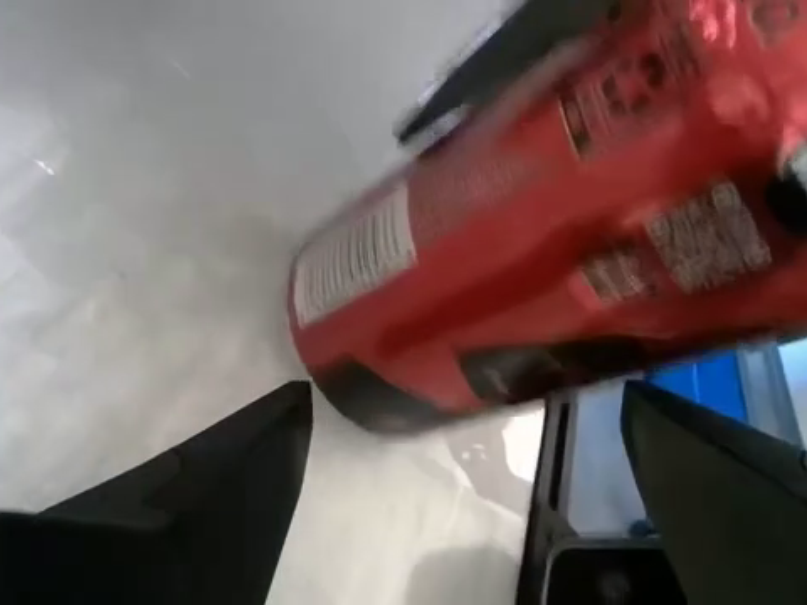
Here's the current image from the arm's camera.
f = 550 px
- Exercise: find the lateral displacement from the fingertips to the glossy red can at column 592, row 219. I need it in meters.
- right 0.019 m
